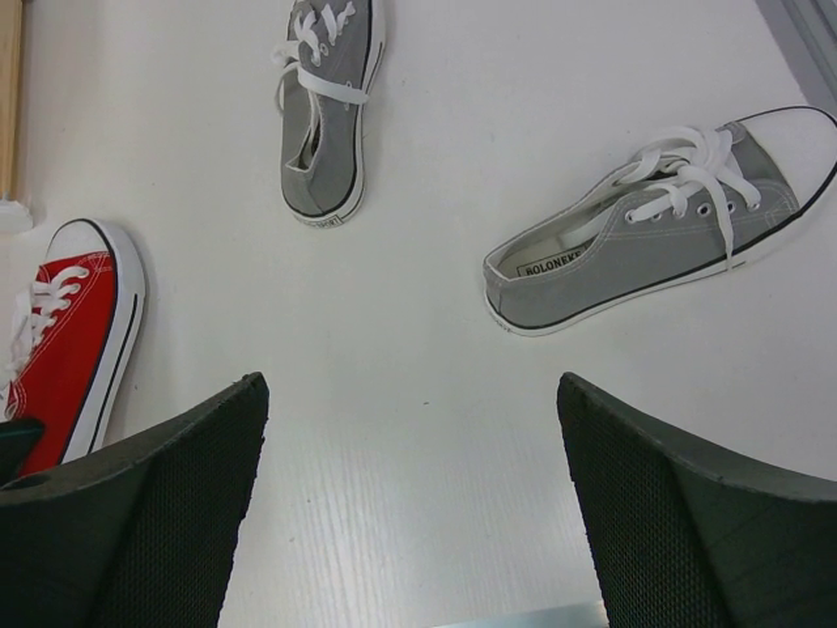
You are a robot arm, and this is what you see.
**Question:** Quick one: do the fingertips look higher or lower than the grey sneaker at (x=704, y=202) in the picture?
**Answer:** lower

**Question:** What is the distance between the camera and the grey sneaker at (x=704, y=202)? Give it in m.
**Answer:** 0.307

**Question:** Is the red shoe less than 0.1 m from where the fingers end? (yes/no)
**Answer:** no

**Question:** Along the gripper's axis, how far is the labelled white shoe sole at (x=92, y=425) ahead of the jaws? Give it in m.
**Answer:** 0.100

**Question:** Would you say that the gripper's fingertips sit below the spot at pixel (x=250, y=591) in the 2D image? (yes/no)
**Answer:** no

